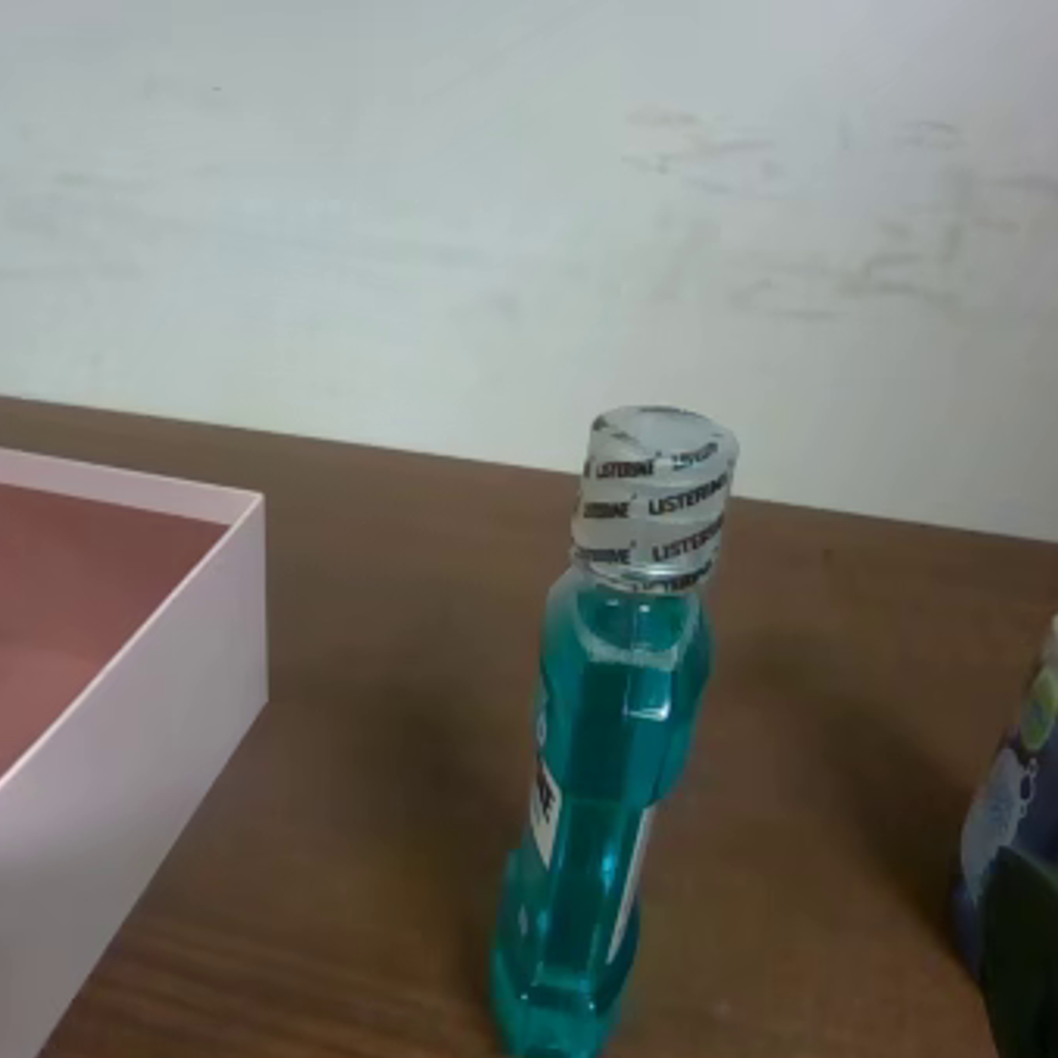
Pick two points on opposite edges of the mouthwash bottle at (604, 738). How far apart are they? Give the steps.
Physical size ~ 3.4 cm
Edge pixels: (535, 727), (689, 752)
Apparent size = sqrt((689 - 535)**2 + (752 - 727)**2) = 156 px
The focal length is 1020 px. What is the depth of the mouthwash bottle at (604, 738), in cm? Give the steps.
Depth = focal length * physical size / apparent size = 1020 * 3.4 / 156 = 22.2 cm
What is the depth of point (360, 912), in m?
0.320
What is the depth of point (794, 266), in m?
0.547
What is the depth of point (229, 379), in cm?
64.9
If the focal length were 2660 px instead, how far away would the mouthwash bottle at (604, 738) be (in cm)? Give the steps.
Depth = focal length * physical size / apparent size = 2660 * 3.4 / 156 = 58.0 cm
